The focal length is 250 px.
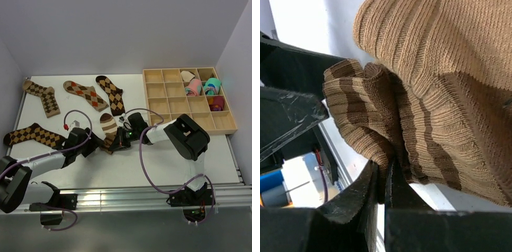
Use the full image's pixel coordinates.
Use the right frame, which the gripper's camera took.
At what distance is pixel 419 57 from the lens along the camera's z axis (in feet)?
0.281

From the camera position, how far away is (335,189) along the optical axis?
17.11 inches

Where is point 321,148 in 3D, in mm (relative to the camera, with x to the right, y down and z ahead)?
(-106, 38, 412)

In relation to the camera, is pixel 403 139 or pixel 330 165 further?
pixel 330 165

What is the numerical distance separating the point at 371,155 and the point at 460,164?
0.050 metres

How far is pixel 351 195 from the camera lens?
3.47 inches

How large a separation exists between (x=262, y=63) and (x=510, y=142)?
7.42 inches

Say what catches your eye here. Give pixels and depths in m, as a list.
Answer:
- striped sock (452, 102): 0.084 m

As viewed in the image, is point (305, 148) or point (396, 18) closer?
point (396, 18)

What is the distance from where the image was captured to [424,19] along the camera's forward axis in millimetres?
84

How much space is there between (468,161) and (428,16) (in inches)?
2.06

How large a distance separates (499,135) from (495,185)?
0.84 inches

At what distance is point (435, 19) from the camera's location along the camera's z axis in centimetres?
8.3

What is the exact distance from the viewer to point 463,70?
79 mm

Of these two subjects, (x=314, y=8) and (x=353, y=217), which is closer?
(x=353, y=217)

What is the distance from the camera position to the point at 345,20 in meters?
0.175

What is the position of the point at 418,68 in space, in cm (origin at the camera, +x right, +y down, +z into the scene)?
(1.1, -2.0, 8.7)

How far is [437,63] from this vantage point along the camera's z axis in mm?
83
